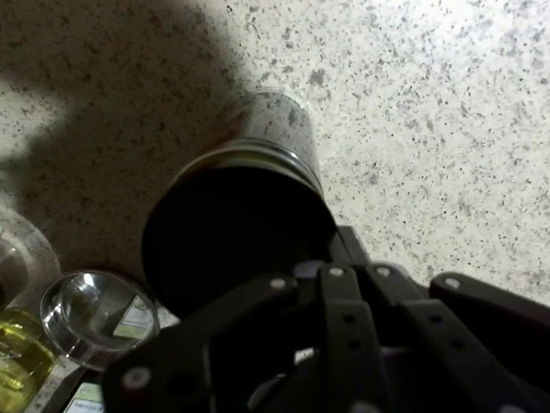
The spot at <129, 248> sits 44 cm from the camera.
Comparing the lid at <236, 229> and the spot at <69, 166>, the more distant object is the spot at <69, 166>.
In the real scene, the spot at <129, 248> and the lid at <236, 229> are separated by 31 cm, point to point.
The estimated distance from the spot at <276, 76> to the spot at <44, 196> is 27 cm.
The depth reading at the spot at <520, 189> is 39 cm.
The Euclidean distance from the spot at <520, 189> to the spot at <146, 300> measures 38 cm.
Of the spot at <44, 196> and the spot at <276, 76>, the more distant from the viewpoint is the spot at <44, 196>.
